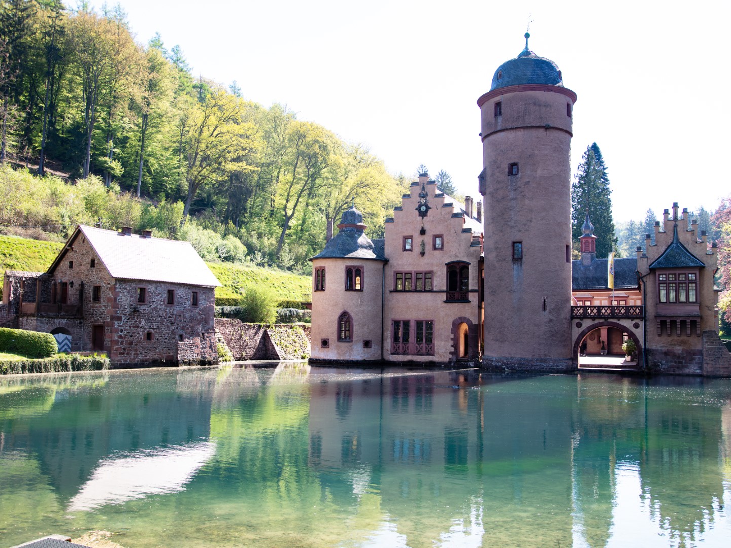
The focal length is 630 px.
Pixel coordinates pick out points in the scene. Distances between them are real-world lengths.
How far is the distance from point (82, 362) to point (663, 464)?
2619 cm

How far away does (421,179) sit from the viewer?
3976cm

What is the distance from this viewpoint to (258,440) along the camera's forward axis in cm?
1367

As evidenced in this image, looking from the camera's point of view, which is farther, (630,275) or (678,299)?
(630,275)

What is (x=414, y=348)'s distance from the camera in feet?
128

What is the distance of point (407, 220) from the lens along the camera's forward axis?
39.8m

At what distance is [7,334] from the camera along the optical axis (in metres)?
28.0

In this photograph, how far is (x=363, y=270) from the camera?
3928cm

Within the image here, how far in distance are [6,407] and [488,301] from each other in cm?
2498

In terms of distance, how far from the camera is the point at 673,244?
34.8 metres

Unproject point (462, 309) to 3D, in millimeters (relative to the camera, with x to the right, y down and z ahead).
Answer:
(5800, 2114, 38022)

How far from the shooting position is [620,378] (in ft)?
104

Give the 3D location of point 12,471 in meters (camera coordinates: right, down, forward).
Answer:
(-5.92, 3.31, 10.68)

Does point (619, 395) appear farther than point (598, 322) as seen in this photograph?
No

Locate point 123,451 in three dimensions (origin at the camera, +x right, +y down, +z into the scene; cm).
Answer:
(-474, 348, 1248)

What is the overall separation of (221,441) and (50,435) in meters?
3.79

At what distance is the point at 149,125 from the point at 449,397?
47.6 m

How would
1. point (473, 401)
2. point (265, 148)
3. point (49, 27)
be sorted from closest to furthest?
point (473, 401), point (49, 27), point (265, 148)

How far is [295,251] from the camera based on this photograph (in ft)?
202

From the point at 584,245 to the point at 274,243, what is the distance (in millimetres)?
28443

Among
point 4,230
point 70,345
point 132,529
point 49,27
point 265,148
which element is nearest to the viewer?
point 132,529

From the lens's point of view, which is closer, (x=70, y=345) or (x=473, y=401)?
(x=473, y=401)

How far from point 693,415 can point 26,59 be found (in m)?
57.4
